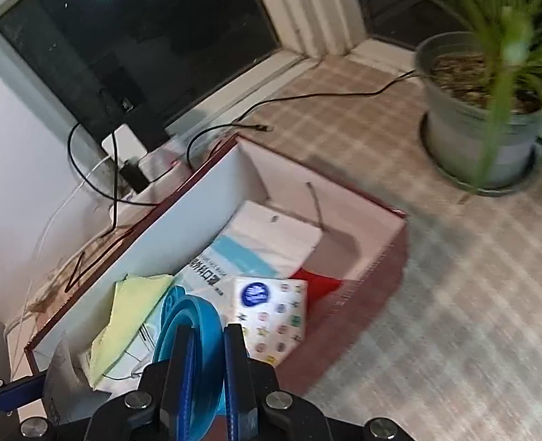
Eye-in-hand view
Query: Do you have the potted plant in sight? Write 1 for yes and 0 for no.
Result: 1
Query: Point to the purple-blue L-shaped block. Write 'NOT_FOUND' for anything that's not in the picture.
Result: NOT_FOUND
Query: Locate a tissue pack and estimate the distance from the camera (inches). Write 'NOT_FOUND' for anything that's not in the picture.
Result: [272, 311], 8.9 inches
